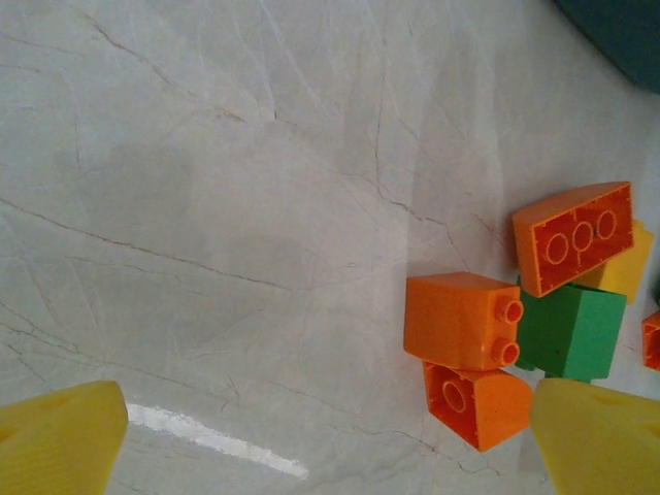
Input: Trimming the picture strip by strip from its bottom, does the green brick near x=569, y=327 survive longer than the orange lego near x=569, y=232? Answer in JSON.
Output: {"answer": "no"}
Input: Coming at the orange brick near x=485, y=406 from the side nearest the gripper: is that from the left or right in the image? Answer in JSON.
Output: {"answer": "left"}
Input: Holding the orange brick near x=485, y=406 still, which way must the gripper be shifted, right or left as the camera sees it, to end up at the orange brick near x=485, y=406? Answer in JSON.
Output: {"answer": "right"}
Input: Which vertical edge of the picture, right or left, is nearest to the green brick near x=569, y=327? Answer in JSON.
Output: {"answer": "right"}
